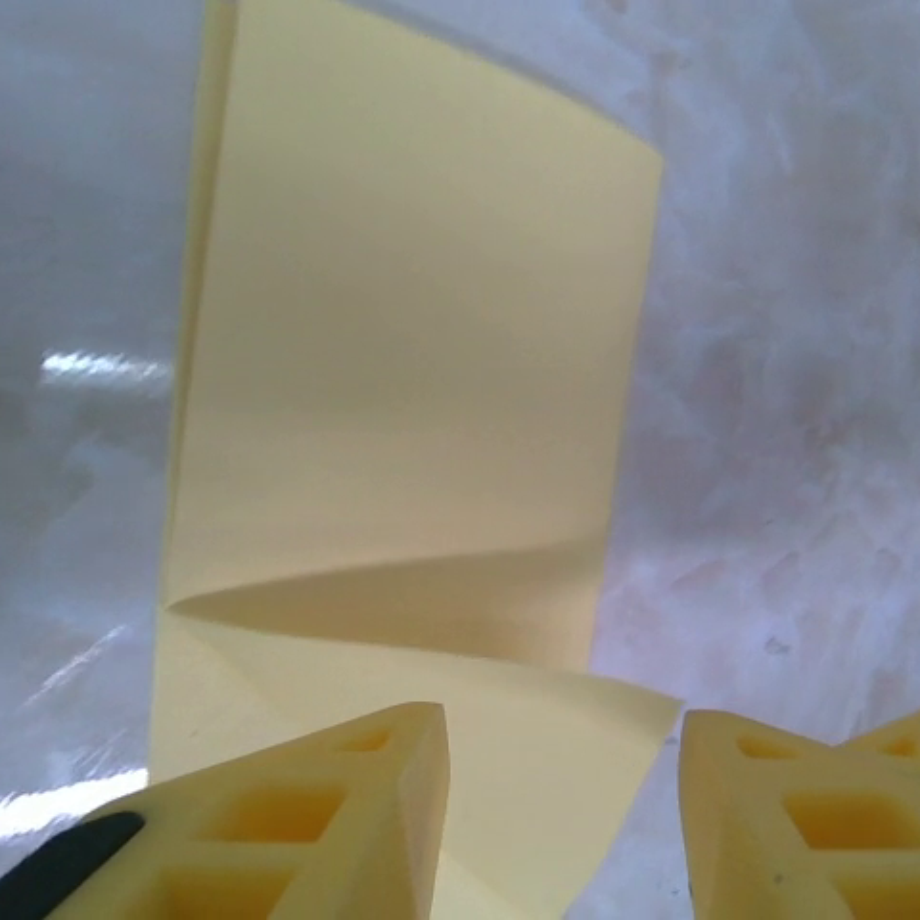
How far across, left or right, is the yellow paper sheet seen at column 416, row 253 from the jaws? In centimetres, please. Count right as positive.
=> -2.8
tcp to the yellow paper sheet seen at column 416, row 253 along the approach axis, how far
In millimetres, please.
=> 75
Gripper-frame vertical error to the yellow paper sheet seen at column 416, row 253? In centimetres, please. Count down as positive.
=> -4.6
